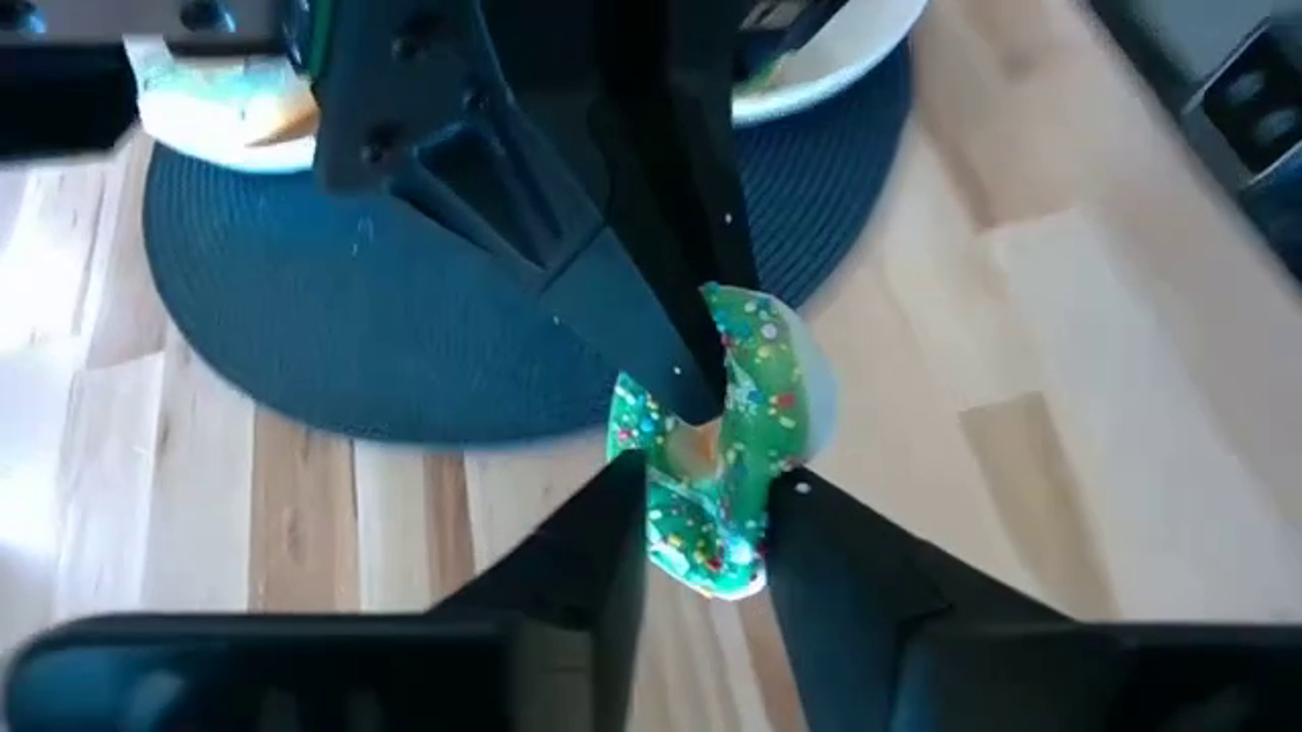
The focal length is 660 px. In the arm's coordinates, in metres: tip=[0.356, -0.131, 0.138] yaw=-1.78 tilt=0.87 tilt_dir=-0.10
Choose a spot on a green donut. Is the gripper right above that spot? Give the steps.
Green donut: at (727, 440)
Going straight down, the gripper lands at: (716, 489)
Gap right in the picture ≈ 0.002 m
Gap up in the picture ≈ 0.008 m
Picture right, in the arm's axes = (cos(yaw), sin(yaw)) = (cos(-1.78), sin(-1.78)) = (-0.208, -0.978)
Picture up, in the arm's axes = (-sin(yaw), cos(yaw)) = (0.978, -0.208)
Move = gap right × picture right + gap up × picture up = 0.002 × (-0.208, -0.978) + 0.008 × (0.978, -0.208) = (0.007, -0.004) m
Goal = tip + move = (0.356, -0.131) + (0.007, -0.004) = (0.363, -0.135) m
Distance to move = √(0.007² + (-0.004)²) = 0.008 m
Lined up (within 0.02 m)? 0.008 < 0.02, so yes
